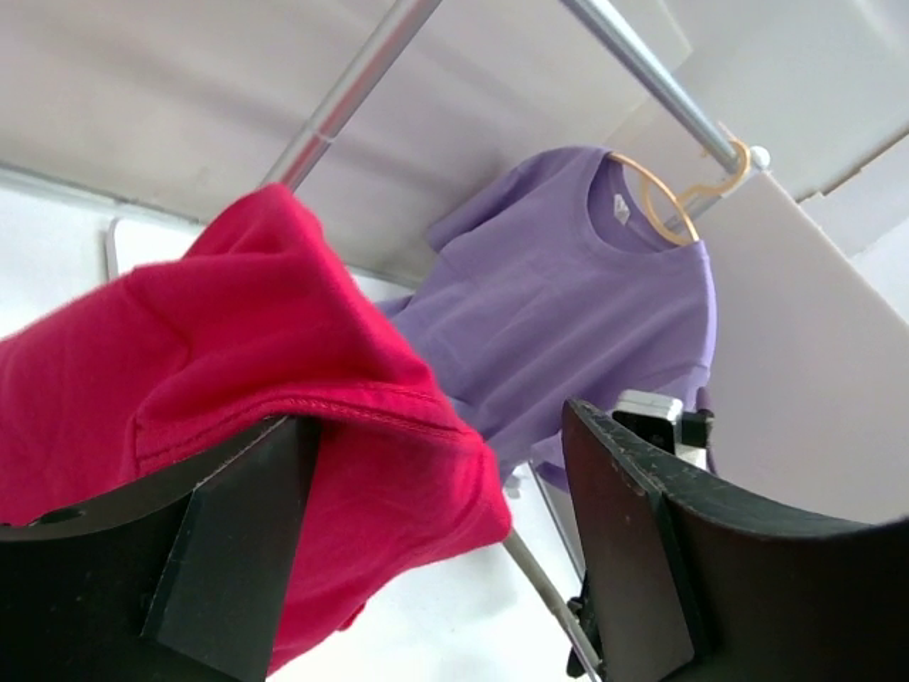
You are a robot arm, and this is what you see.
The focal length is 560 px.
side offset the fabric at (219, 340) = Left: 6.0 cm.
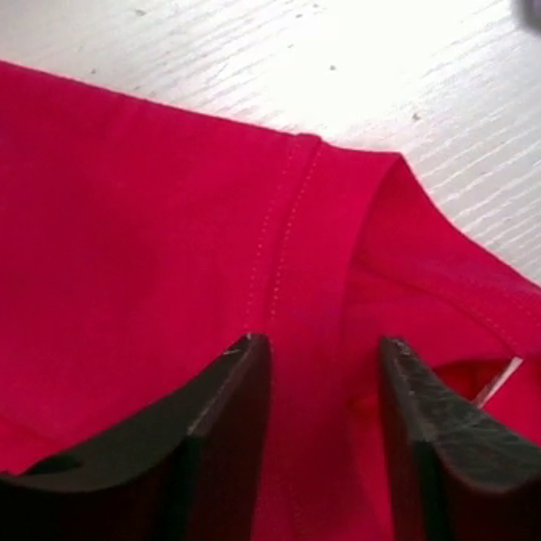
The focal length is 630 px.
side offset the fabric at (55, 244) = Left: 6.6 cm.
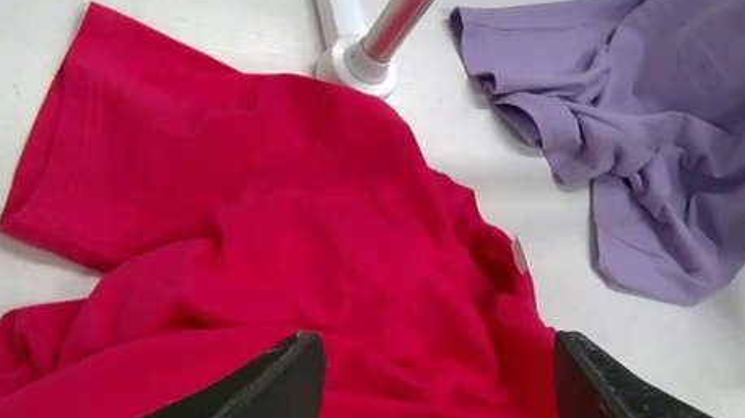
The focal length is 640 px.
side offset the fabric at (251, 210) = Left: 12.1 cm.
